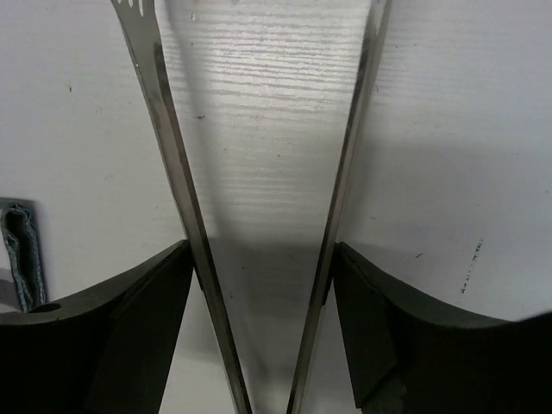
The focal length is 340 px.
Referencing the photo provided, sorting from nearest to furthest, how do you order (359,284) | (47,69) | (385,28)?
(359,284), (385,28), (47,69)

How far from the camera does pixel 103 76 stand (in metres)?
0.147

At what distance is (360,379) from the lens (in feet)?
0.339

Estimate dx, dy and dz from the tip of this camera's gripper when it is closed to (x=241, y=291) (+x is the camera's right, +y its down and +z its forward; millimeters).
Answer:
(-11, 22, 14)

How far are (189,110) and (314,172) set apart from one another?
60 millimetres

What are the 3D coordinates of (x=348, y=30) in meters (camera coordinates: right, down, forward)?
(0.028, -0.071, 0.130)

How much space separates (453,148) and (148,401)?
142mm

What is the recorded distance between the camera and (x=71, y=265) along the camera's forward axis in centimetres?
17.2

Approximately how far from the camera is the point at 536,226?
13.9 cm

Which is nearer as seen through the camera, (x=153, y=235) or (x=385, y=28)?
(x=385, y=28)

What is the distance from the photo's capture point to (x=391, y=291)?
0.297 ft

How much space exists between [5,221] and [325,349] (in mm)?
165

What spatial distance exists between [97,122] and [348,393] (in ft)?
0.585

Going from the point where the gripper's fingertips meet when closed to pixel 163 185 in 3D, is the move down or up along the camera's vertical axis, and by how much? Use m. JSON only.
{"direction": "up", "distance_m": 0.029}

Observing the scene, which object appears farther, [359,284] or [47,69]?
[47,69]

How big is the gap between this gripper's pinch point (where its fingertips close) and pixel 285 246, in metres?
0.012

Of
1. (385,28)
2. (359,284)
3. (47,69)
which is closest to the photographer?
(359,284)

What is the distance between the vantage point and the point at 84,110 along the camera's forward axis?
15.2 centimetres

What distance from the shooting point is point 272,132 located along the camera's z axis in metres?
0.144

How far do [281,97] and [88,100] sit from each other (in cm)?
8.8

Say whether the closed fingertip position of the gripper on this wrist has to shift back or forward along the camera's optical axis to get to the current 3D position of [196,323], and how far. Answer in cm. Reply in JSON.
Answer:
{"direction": "forward", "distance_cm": 2.1}

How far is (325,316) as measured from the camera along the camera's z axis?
16.0 cm

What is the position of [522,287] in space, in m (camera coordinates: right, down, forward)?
(0.108, 0.033, 0.146)

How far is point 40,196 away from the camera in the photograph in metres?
0.165

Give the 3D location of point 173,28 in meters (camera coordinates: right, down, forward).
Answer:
(-0.042, -0.076, 0.139)

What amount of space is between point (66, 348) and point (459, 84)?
0.149 m
